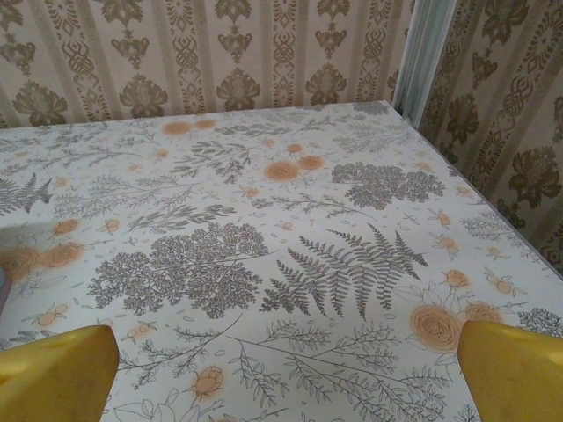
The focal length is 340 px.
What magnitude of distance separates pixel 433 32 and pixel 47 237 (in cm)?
56.1

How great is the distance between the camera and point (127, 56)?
0.47m

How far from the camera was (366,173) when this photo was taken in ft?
1.38

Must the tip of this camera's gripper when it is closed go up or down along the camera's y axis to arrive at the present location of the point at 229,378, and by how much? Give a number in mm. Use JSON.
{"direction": "down", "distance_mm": 80}

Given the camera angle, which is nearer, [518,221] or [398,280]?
[398,280]

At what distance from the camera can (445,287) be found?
29.5 cm

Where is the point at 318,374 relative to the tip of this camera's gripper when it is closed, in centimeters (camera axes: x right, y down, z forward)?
(2.2, 7.8, 14.5)

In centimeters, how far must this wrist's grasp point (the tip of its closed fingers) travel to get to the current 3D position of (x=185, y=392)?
17.2

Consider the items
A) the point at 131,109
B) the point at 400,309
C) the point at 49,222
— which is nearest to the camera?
the point at 400,309

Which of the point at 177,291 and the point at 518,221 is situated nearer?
the point at 177,291

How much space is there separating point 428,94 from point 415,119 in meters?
0.04

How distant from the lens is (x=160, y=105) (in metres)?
0.52

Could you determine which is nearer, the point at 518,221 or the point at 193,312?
the point at 193,312

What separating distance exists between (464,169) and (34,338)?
1.753 feet

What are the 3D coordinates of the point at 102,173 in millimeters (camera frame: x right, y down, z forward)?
(-217, -44, 407)

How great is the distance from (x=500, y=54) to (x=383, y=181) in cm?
21.0

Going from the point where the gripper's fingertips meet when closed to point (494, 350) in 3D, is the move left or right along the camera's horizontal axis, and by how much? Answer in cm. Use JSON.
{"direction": "right", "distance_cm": 4.8}

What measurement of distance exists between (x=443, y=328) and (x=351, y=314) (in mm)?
72

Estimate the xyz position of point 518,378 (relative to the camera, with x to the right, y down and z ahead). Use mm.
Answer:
(50, 36, 72)

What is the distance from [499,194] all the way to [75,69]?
0.59m

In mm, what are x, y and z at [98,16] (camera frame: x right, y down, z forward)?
(-237, -249, 435)

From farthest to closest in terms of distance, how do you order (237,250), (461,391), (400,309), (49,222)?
(49,222)
(237,250)
(400,309)
(461,391)

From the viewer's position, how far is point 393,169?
16.81 inches

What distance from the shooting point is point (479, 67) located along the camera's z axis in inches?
17.45

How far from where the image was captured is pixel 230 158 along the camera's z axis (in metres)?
0.44

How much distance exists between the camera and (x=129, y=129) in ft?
1.60

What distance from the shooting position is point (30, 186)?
385 mm
